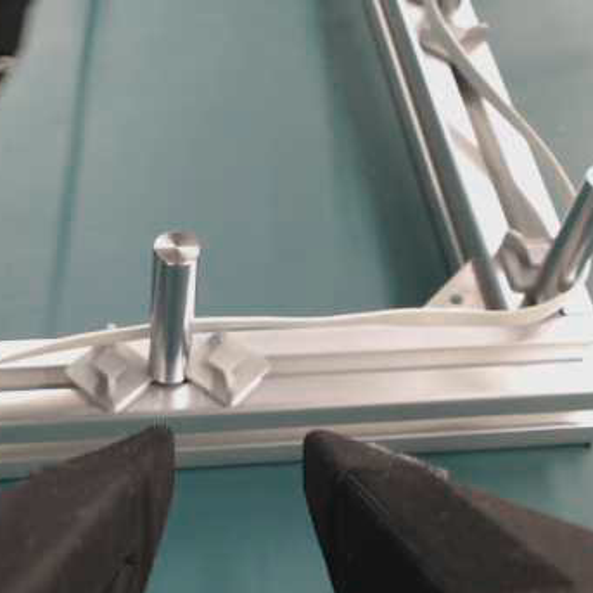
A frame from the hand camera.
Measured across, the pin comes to 0.5 inches.
